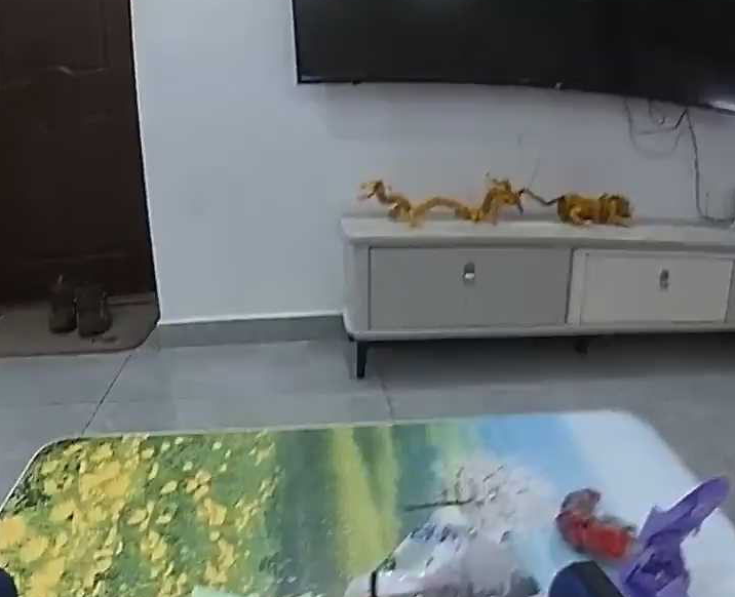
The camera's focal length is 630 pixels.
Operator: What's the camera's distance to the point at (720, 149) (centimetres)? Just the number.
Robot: 199.1
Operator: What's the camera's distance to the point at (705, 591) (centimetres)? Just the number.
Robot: 35.0
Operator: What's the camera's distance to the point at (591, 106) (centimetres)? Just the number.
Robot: 190.9
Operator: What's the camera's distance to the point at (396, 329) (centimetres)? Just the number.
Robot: 175.8
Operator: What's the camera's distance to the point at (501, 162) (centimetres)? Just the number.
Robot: 193.4
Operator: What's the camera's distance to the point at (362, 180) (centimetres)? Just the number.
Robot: 191.7
